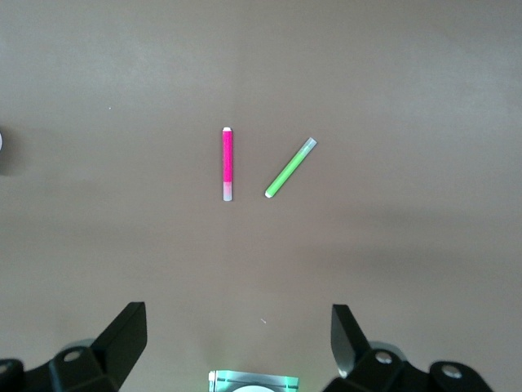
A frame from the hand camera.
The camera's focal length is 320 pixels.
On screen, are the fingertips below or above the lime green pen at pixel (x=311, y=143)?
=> Below.
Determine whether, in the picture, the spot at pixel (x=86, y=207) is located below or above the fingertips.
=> Above.
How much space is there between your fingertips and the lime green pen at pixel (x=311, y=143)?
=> ~0.437m.
